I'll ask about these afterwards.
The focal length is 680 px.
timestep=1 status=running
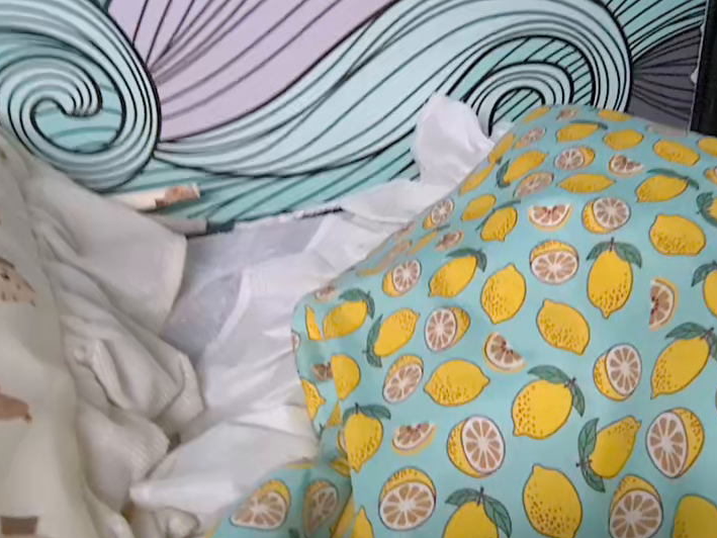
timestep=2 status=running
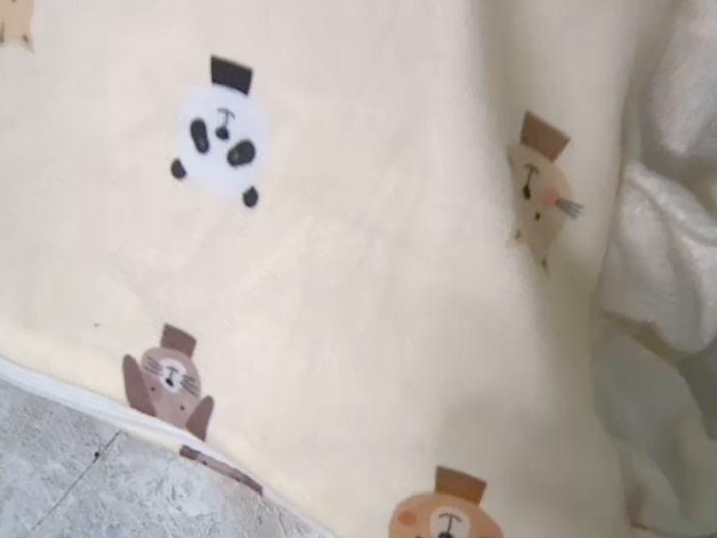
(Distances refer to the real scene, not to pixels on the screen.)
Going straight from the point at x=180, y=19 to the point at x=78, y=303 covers 0.068 metres.
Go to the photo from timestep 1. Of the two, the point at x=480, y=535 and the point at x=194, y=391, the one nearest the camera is the point at x=480, y=535.
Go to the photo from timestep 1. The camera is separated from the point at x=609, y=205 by 0.284 metres.
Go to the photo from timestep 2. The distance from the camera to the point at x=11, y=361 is 0.180 metres.
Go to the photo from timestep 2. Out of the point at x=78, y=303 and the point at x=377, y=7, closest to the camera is the point at x=377, y=7.
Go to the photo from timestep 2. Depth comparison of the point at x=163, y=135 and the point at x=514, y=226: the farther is the point at x=163, y=135.
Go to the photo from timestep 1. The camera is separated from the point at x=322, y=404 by 0.326 metres.
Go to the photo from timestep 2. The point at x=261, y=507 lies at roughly 0.221 metres from the camera.
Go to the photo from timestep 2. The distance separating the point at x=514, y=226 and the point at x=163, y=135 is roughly 0.081 metres.
